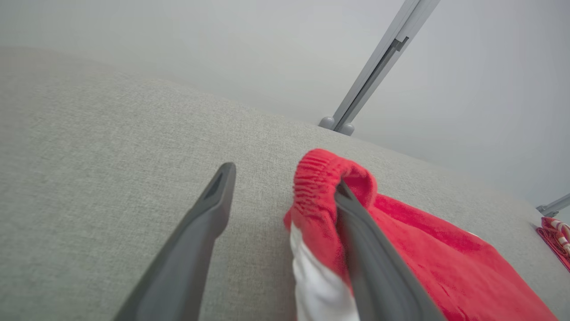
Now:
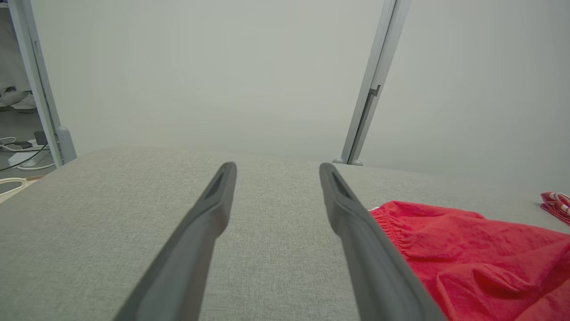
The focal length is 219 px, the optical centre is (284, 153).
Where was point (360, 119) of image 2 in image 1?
[370, 75]
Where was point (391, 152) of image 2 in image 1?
[390, 121]
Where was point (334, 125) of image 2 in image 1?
[336, 75]
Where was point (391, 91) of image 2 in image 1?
[418, 48]
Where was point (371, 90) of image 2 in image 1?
[395, 41]
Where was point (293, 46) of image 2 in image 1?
out of view
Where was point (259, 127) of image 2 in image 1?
[243, 56]
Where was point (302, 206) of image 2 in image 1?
[276, 203]
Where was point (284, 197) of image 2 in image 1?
[253, 182]
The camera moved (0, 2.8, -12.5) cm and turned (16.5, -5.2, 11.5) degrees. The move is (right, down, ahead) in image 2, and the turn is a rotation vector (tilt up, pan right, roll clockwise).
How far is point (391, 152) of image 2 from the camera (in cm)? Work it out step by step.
Same point in image 1: (390, 121)
Lens distortion: small
Without the rotation = (390, 121) rotated by (-16.5, 5.2, -11.5) degrees = (411, 161)
Shift in x = 411 - 391 = 20 px
Pixels from centre = 411 - 284 = 127 px
Depth = (focal length * move right - pixels from centre * move ahead) / shift = (219 * 0 - 127 * (-12.5)) / 20 = (0 - (-1587.5)) / 20 = 1587.5 / 20 = 79.4 cm
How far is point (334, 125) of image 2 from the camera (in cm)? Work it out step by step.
Same point in image 1: (336, 75)
Lens distortion: small
Without the rotation = (336, 75) rotated by (-16.5, 5.2, -11.5) degrees = (344, 130)
Shift in x = 344 - 334 = 10 px
Pixels from centre = 344 - 284 = 60 px
Depth = (focal length * move right - pixels from centre * move ahead) / shift = (219 * 0 - 60 * (-12.5)) / 10 = (0 - (-750)) / 10 = 750 / 10 = 75.0 cm
